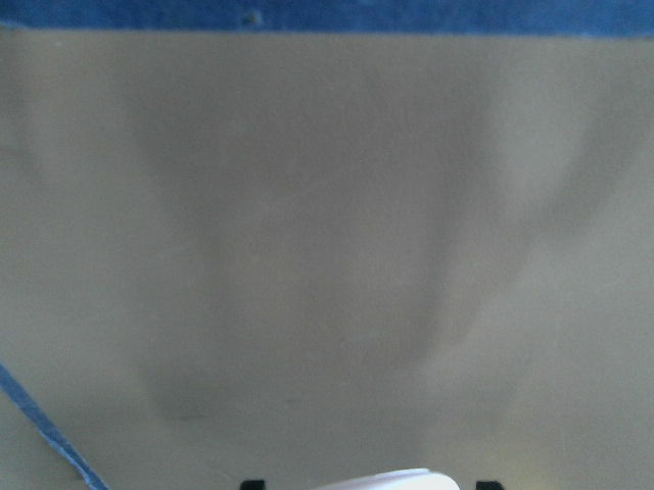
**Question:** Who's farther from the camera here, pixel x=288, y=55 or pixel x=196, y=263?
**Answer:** Farther: pixel x=196, y=263

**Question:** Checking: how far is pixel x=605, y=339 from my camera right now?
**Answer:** 16.1cm or so.

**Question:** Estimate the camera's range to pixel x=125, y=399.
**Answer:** Looks like 19.6cm.

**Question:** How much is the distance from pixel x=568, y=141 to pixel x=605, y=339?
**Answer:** Roughly 8.7cm.

